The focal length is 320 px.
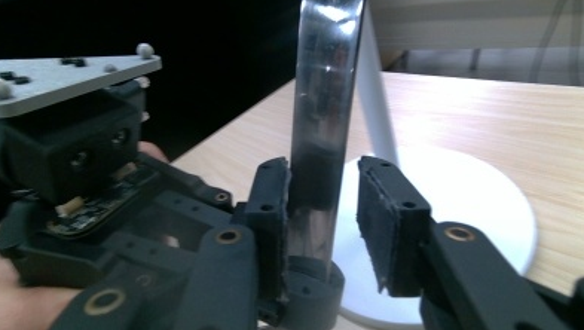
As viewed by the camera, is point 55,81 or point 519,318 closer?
point 519,318

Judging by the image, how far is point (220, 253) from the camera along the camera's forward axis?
6.9 cm

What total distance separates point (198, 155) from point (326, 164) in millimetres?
500

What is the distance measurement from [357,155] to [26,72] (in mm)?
347

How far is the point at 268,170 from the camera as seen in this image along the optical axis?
9.9 centimetres

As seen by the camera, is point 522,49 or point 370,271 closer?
point 370,271

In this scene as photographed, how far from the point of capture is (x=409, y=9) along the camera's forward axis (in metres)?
1.53

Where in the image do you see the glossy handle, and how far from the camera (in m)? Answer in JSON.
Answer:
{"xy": [327, 91], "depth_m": 0.094}

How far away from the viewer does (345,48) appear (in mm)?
90

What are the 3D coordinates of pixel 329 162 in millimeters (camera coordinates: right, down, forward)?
(11, -1, 98)

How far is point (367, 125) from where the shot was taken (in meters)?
0.24

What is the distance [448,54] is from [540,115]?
176.9 centimetres

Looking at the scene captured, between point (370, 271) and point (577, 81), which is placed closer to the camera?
point (370, 271)

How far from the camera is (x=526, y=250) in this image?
9.35 inches

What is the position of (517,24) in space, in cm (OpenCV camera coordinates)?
(89.7, -55.8, 126.2)

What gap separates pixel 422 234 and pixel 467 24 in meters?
1.64

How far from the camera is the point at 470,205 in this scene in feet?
0.94

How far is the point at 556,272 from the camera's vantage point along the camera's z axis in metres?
0.23
